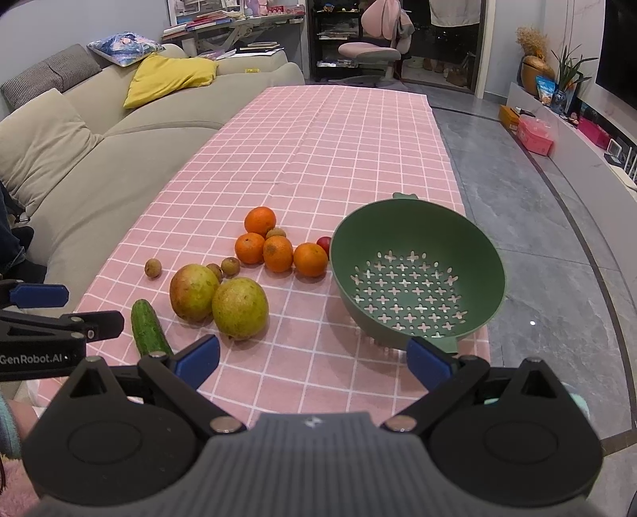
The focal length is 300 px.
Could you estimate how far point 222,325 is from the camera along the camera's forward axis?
0.301m

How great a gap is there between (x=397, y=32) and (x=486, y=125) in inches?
38.48

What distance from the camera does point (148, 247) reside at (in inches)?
17.65

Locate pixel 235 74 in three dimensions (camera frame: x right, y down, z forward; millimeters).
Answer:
(-399, -973, 1231)

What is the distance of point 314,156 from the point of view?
603mm

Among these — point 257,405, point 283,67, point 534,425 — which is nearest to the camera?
point 534,425

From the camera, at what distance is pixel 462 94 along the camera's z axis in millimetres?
2358

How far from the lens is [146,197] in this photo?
1.863 ft

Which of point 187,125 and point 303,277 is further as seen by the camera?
point 187,125

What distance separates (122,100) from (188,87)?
337mm

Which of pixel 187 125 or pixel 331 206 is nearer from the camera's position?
pixel 331 206

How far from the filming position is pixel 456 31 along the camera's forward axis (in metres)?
2.290

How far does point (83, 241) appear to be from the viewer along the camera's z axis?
48.2cm

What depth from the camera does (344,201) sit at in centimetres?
49.6

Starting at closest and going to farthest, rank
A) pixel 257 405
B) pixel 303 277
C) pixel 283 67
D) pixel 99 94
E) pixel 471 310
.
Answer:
pixel 257 405, pixel 471 310, pixel 303 277, pixel 99 94, pixel 283 67

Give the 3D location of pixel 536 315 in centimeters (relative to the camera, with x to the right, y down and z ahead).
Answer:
(72.9, 15.5, 77.6)

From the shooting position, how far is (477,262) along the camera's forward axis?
0.330m

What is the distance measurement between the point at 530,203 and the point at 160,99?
1.818 meters

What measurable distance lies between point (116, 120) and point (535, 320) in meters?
1.854

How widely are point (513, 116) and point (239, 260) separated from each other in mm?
2366

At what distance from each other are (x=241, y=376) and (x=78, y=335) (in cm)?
22.1

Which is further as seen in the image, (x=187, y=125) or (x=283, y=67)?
(x=283, y=67)

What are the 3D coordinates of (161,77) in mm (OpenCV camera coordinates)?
(-739, -919, 1076)
